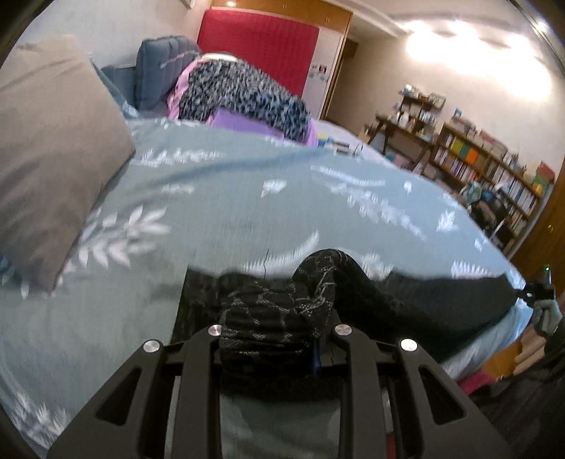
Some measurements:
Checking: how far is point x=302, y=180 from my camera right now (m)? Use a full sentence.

From the viewpoint of this photo, point x=302, y=180 is 0.546m away.

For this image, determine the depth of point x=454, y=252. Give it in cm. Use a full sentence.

In camera coordinates, point x=454, y=252 has a depth of 50.1cm.

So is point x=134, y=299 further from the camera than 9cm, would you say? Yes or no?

Yes

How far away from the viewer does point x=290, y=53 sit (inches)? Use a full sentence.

The camera is separated from point x=290, y=53 by 94.3in.

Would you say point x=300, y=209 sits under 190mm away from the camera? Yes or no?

No

